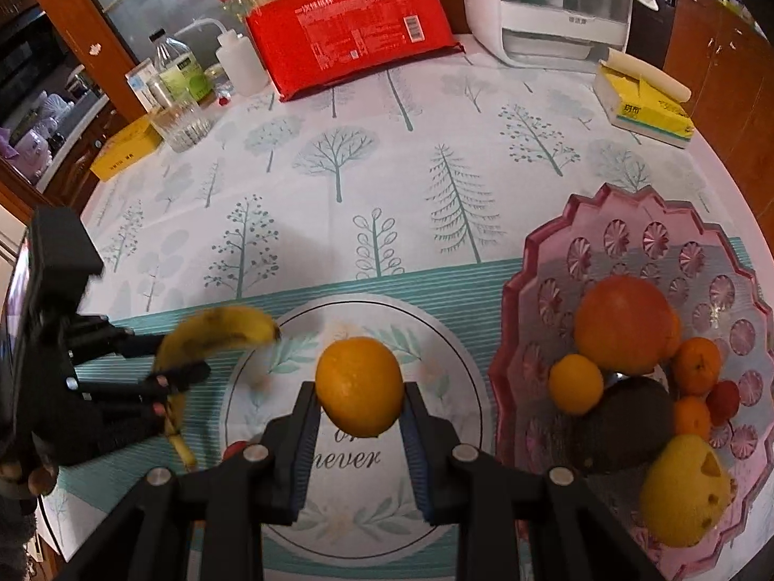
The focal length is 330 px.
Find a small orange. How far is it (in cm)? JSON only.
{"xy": [358, 376], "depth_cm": 10.9}
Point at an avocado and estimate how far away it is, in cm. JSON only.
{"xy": [625, 431], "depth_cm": 12.4}
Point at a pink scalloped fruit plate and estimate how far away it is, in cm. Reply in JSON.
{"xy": [551, 293], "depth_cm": 17.4}
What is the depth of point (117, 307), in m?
0.322
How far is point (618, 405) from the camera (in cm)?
13.2
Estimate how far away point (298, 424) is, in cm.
9.2
